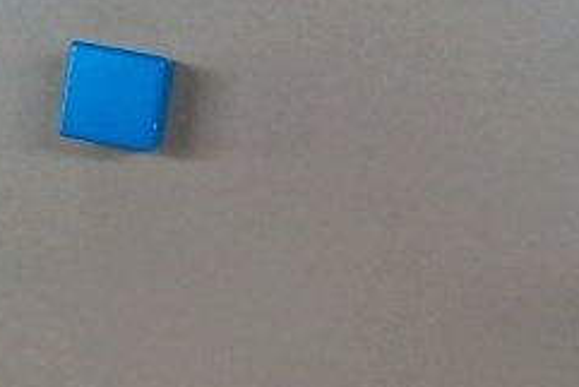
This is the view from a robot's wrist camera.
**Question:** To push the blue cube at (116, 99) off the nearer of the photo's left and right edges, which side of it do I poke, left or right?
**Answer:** right

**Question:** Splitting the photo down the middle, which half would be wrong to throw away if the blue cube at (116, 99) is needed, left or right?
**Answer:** left

